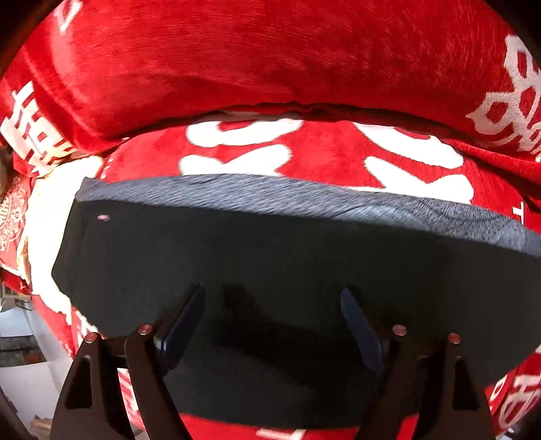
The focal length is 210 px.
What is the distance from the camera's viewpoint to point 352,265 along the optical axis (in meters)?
0.119

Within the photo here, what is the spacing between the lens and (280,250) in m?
0.129

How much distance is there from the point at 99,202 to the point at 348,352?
271 millimetres

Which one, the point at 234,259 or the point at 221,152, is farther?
the point at 221,152

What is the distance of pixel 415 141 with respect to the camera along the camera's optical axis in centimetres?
15.0

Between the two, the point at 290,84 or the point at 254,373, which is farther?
the point at 290,84

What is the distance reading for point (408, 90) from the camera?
0.346 feet

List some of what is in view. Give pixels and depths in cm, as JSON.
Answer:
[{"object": "red blanket", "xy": [237, 61], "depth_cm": 11.5}]

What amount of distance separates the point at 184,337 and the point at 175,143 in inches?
8.54

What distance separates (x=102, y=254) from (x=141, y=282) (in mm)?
72

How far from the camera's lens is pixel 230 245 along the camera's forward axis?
0.135 meters

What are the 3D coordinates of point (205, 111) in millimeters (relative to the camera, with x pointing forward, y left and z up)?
(197, 72, 130)

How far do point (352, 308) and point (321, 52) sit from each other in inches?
6.11

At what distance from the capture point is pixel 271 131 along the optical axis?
188 millimetres

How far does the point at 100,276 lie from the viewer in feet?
0.507

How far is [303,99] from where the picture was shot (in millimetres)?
156

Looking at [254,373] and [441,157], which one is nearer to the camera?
[254,373]

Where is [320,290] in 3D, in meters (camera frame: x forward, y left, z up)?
(0.117, -0.029, -0.036)
